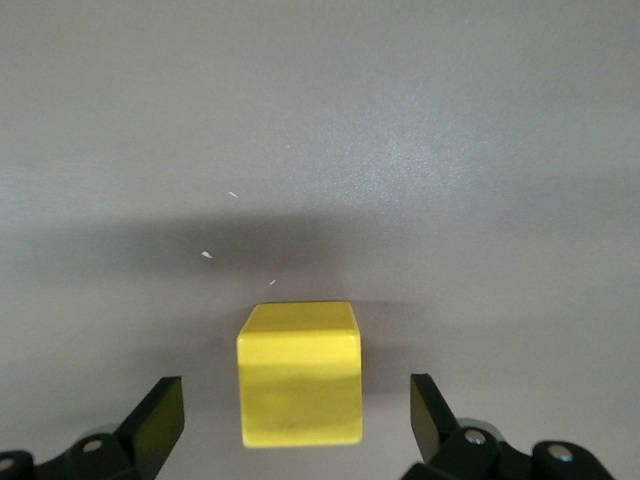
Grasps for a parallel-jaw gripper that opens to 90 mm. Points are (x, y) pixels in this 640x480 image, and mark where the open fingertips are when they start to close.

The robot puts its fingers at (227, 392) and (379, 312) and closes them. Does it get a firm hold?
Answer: Yes

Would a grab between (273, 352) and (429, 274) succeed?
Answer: No

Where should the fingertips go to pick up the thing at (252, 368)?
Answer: [[227, 362], [379, 359]]

